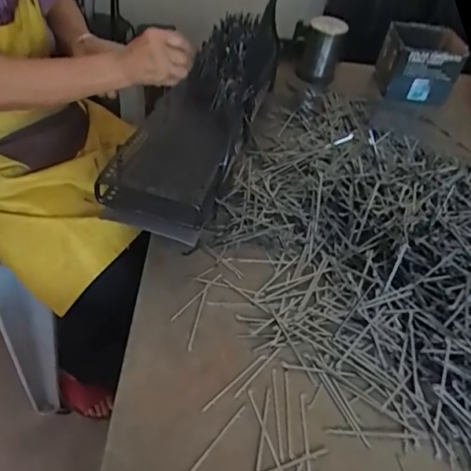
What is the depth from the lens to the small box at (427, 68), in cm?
102.0
